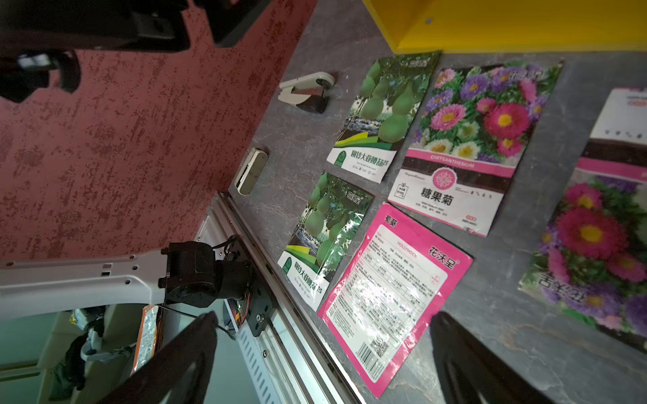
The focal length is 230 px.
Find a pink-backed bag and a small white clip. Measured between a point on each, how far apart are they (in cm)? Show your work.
Pink-backed bag: pixel (392, 290), depth: about 26.2 cm
Small white clip: pixel (305, 89), depth: about 45.1 cm
Gap in the image plane: about 32.2 cm
Depth gap = 45.1 - 26.2 = 18.9 cm
Straight-line distance = sqrt(gap in the image plane^2 + depth gap^2) = sqrt(32.2^2 + 18.9^2) = 37.3 cm
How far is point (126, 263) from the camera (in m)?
0.313
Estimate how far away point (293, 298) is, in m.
0.366
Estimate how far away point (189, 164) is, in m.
0.596
